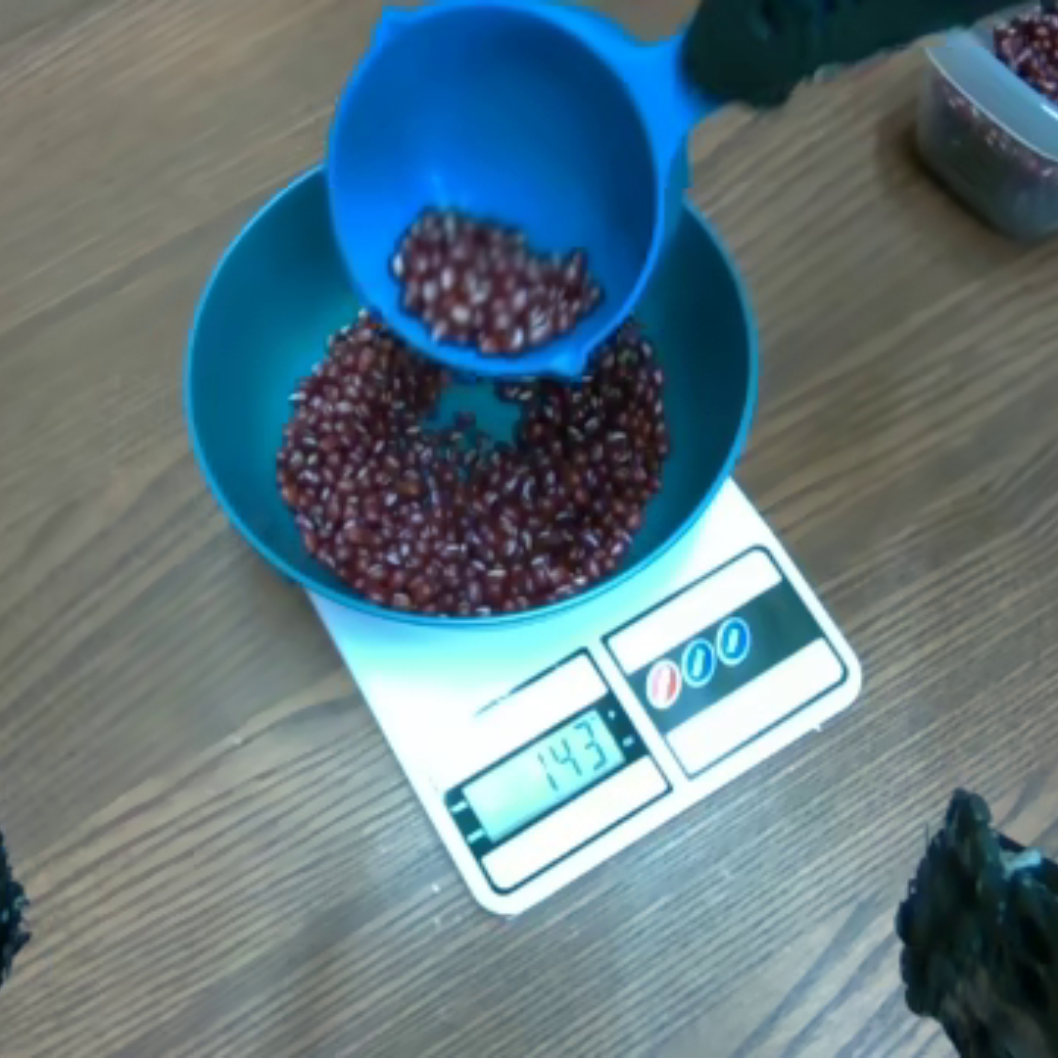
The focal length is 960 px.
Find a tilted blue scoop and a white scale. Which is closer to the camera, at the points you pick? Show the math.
Tilted blue scoop: at (506, 133), depth ~ 22.9 cm
White scale: at (451, 706), depth ~ 32.5 cm
Compare the depths: 22.9 < 32.5
Answer: tilted blue scoop
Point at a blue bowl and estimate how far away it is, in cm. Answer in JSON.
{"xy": [242, 442], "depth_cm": 30.4}
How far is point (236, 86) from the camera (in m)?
0.46
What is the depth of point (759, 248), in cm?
40.6
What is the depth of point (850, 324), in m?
0.39
